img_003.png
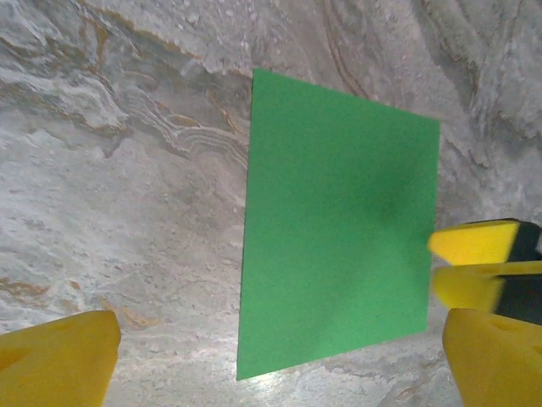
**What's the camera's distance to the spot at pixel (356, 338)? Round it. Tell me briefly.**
The spot at pixel (356, 338) sits 26 cm from the camera.

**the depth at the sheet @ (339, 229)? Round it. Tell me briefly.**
The sheet @ (339, 229) lies at roughly 24 cm from the camera.

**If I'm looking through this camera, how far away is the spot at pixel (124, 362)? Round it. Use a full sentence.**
From where the picture was taken, the spot at pixel (124, 362) is about 17 cm away.

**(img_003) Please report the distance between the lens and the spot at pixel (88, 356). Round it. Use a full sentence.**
The spot at pixel (88, 356) is at a depth of 8 cm.

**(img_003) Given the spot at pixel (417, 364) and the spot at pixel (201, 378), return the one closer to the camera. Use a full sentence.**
Measured from the camera, the closer of the spot at pixel (417, 364) and the spot at pixel (201, 378) is the spot at pixel (201, 378).

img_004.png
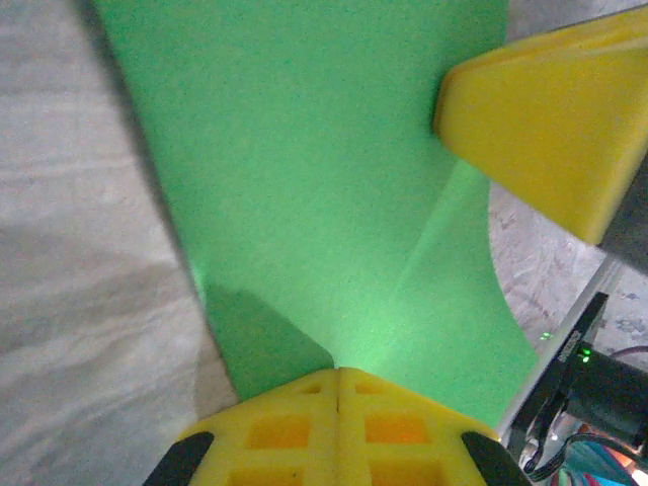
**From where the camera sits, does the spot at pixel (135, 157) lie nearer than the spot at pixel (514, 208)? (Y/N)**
Y

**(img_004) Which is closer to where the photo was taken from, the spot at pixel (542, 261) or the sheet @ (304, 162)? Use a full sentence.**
Between the sheet @ (304, 162) and the spot at pixel (542, 261), the nearer to the camera turns out to be the sheet @ (304, 162).

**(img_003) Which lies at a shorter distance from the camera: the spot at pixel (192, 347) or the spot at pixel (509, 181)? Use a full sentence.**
Between the spot at pixel (192, 347) and the spot at pixel (509, 181), the one that comes first in depth is the spot at pixel (192, 347).

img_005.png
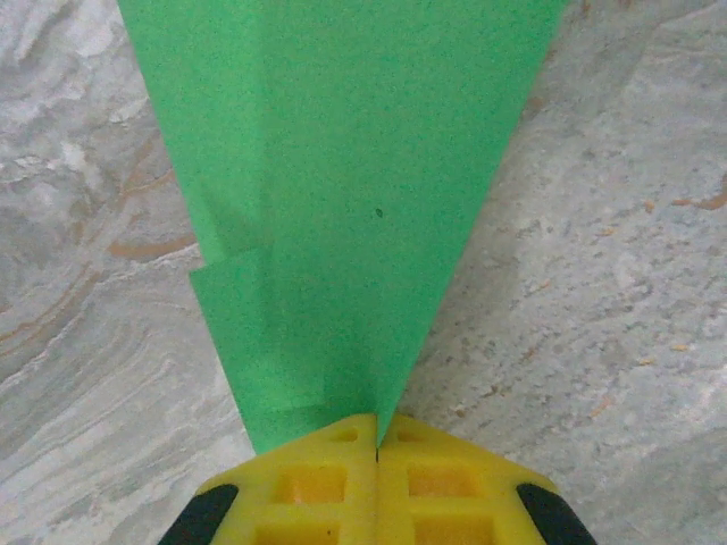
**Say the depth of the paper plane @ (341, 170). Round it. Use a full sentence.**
The distance between the lens and the paper plane @ (341, 170) is 9 cm.

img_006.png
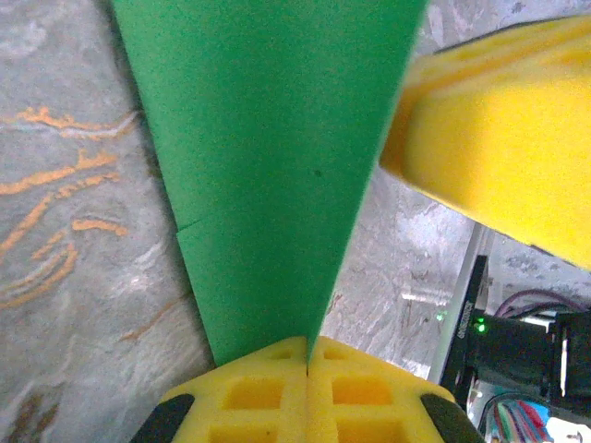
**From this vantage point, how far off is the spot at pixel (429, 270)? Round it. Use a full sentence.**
The camera's distance to the spot at pixel (429, 270) comes out to 23 cm.

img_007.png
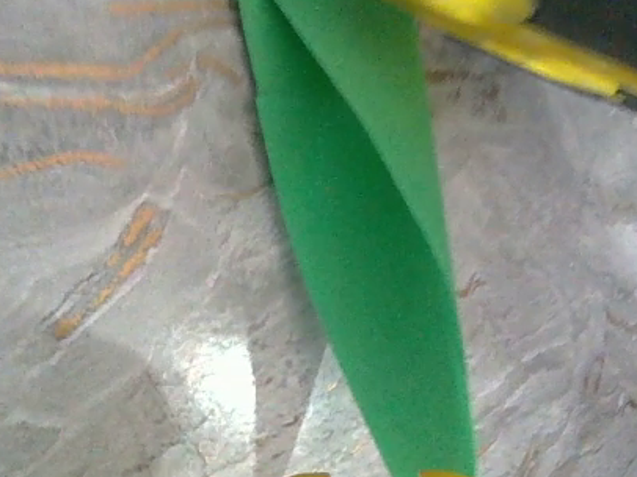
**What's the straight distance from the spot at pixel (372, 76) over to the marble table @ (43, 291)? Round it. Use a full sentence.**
A straight line from the spot at pixel (372, 76) to the marble table @ (43, 291) would be 7 cm long.

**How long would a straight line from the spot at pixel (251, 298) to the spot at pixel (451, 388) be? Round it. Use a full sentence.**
A string stretched from the spot at pixel (251, 298) to the spot at pixel (451, 388) would measure 5 cm.

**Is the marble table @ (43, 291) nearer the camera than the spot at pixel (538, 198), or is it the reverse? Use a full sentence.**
In the comparison between the marble table @ (43, 291) and the spot at pixel (538, 198), the closer to the camera is the marble table @ (43, 291).

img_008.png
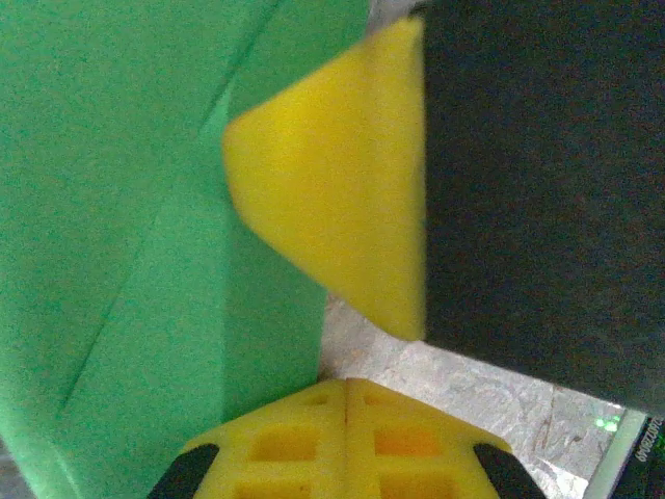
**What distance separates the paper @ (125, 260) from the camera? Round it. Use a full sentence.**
The estimated depth of the paper @ (125, 260) from the camera is 6 cm.

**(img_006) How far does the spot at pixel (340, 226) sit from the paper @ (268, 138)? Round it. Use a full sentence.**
Measured in 3D, the distance from the paper @ (268, 138) to the spot at pixel (340, 226) is 2 cm.

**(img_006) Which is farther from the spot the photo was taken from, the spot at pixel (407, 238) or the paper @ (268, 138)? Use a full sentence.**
Of the spot at pixel (407, 238) and the paper @ (268, 138), the one with the larger depth is the spot at pixel (407, 238).

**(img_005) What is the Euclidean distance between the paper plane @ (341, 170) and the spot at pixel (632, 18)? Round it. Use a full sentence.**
The paper plane @ (341, 170) and the spot at pixel (632, 18) sit about 7 cm from each other.

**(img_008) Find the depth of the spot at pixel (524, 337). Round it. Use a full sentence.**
The camera sees the spot at pixel (524, 337) at a depth of 4 cm.

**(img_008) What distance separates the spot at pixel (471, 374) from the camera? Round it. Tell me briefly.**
The spot at pixel (471, 374) sits 13 cm from the camera.

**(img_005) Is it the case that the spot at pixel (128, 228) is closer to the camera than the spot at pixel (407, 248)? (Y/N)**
N

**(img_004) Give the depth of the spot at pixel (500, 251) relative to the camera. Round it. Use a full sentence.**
The spot at pixel (500, 251) appears at a camera distance of 15 cm.

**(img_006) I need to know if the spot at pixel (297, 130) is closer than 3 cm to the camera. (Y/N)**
N

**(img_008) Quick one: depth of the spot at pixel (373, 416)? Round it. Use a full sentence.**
The spot at pixel (373, 416) lies at roughly 7 cm from the camera.

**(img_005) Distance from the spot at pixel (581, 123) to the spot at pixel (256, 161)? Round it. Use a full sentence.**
The Euclidean distance from the spot at pixel (256, 161) to the spot at pixel (581, 123) measures 7 cm.

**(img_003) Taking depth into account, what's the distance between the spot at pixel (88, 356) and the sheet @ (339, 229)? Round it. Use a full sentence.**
The spot at pixel (88, 356) and the sheet @ (339, 229) sit about 19 cm from each other.

